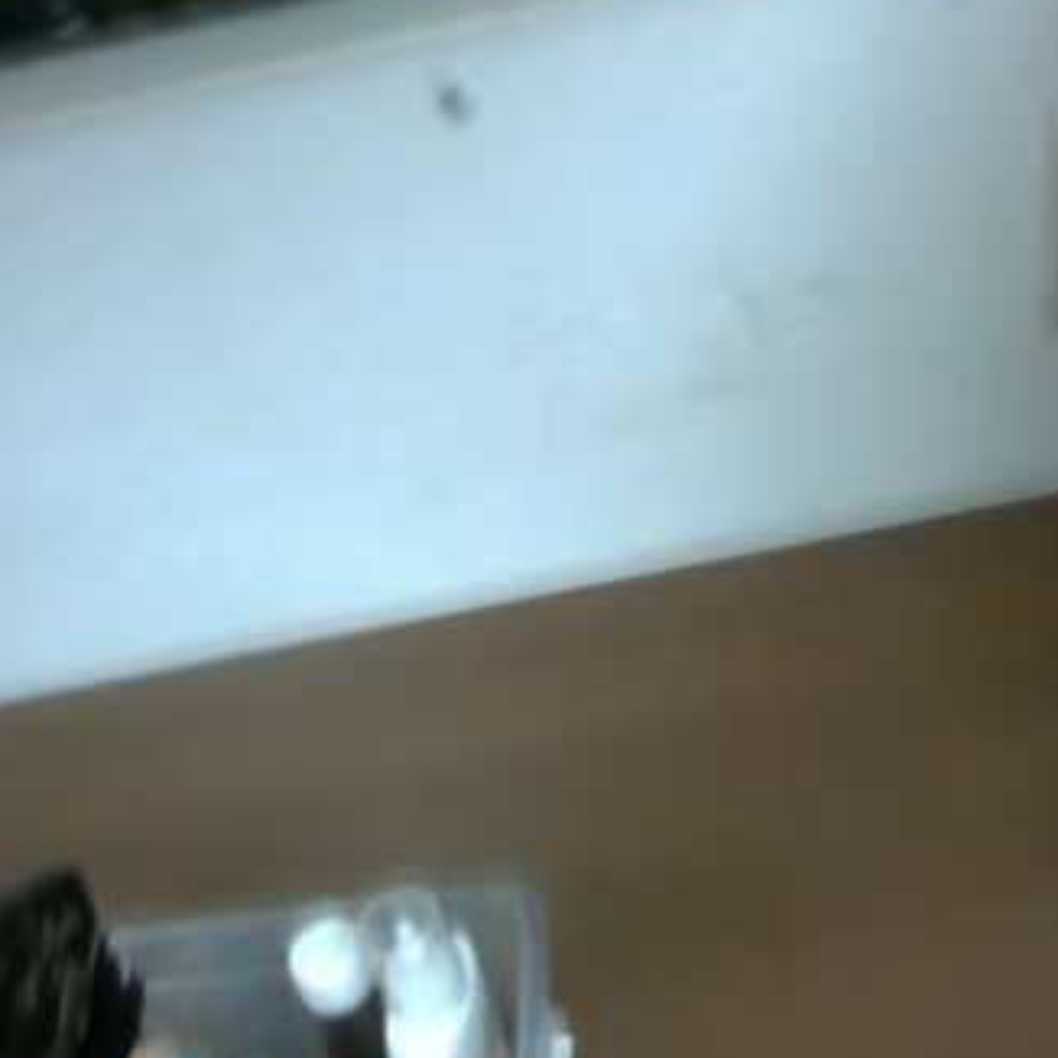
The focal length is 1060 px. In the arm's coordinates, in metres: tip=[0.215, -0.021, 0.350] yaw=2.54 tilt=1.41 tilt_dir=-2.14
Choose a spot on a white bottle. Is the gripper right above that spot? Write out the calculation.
White bottle: pixel (442, 1040)
Spot straight below the gripper: below the picture
Offset right in the picture ≈ -0.104 m
Offset up in the picture ≈ 0.151 m
Picture right, in the arm's axes = (cos(yaw), sin(yaw)) = (cos(2.54), sin(2.54)) = (-0.824, 0.566)
Picture up, in the arm's axes = (-sin(yaw), cos(yaw)) = (-0.566, -0.824)
Move = offset right × picture right + offset up × picture up = -0.104 × (-0.824, 0.566) + 0.151 × (-0.566, -0.824) = (0.000, -0.183) m
New position = tip + move = (0.215, -0.021) + (0.000, -0.183) = (0.215, -0.204) m
Distance to move = √(0.000² + (-0.183)²) = 0.183 m
Lined up (within 0.02 m)? 0.183 ≥ 0.02, so no
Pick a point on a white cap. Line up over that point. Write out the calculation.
White cap: pixel (329, 959)
Spot straight below the gripper: below the picture
Offset right in the picture ≈ -0.149 m
Offset up in the picture ≈ 0.180 m
Picture right, in the arm's axes = (cos(yaw), sin(yaw)) = (cos(2.54), sin(2.54)) = (-0.824, 0.566)
Picture up, in the arm's axes = (-sin(yaw), cos(yaw)) = (-0.566, -0.824)
Move = offset right × picture right + offset up × picture up = -0.149 × (-0.824, 0.566) + 0.180 × (-0.566, -0.824) = (0.021, -0.233) m
New position = tip + move = (0.215, -0.021) + (0.021, -0.233) = (0.236, -0.254) m
Distance to move = √(0.021² + (-0.233)²) = 0.234 m
Already lined up (within 0.02 m)? 0.234 ≥ 0.02, so no
